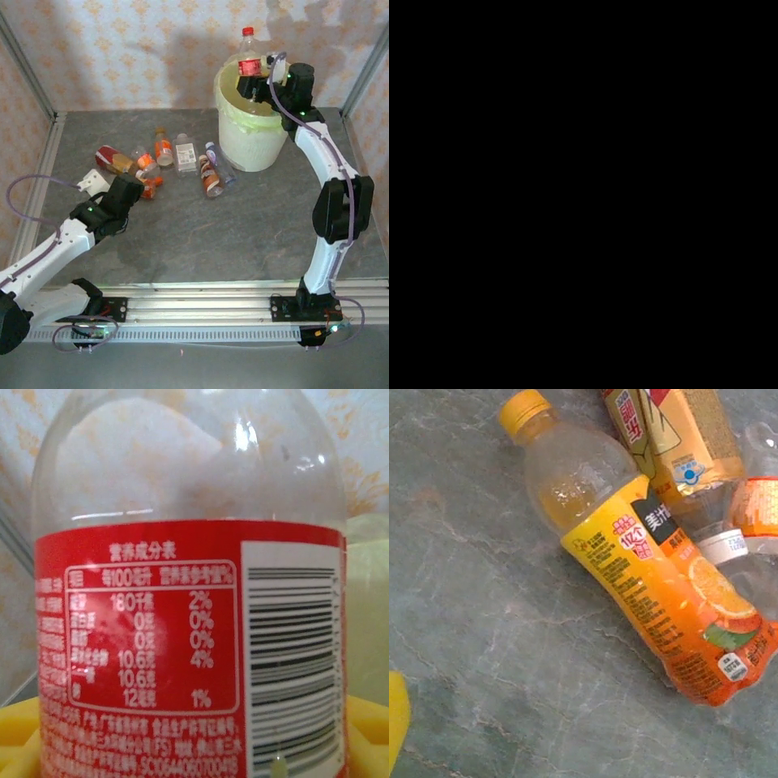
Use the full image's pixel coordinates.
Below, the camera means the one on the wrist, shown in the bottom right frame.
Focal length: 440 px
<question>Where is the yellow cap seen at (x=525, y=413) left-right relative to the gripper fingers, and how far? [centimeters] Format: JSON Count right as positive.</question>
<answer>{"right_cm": -6}</answer>
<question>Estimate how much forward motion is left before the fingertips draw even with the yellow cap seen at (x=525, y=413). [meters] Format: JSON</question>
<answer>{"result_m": 0.18}</answer>
